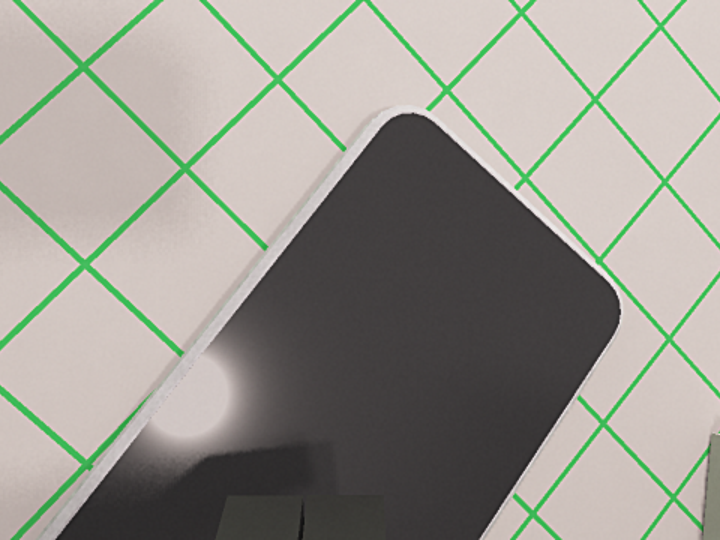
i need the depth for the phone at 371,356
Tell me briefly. Looks like 15 centimetres.
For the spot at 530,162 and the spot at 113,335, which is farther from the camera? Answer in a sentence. The spot at 530,162 is more distant.
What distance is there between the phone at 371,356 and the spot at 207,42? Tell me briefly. 7 centimetres or so.
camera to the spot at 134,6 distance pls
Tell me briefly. Somewhere near 14 centimetres.
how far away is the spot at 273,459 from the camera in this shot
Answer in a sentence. I'd estimate 14 centimetres.
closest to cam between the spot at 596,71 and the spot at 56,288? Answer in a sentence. The spot at 56,288 is closer to the camera.
